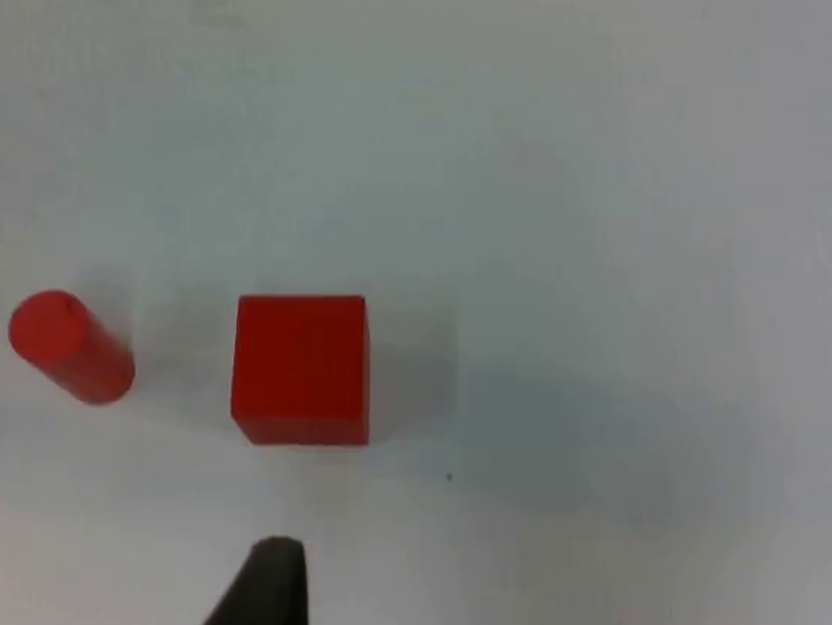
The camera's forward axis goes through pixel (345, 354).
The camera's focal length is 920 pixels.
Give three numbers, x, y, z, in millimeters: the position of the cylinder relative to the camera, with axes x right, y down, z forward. (-98, -2, 328)
